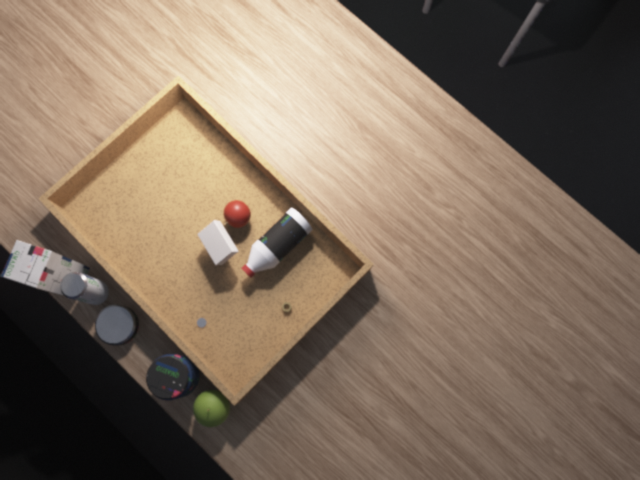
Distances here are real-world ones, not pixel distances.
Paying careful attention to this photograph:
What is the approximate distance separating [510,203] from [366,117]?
383 mm

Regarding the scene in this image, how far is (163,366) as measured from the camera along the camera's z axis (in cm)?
115.7

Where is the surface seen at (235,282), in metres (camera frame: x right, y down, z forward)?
(-0.185, 0.093, 1.297)

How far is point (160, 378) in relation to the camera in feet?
3.780

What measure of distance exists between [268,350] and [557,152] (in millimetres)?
1579

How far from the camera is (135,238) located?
1.314 metres

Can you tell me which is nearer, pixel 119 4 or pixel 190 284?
pixel 190 284

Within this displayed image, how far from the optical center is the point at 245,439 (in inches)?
48.61

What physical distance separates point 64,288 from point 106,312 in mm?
118

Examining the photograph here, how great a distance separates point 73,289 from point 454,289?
2.590 feet

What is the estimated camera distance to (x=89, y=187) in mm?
1336

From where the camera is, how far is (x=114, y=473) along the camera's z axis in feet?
5.765

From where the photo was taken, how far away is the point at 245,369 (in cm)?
126.0

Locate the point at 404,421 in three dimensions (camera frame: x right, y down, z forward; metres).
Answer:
(0.177, 0.381, 1.246)

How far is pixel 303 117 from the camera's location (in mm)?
1380

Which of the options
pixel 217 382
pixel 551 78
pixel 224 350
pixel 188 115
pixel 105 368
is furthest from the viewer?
pixel 551 78

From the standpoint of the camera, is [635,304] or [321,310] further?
[635,304]
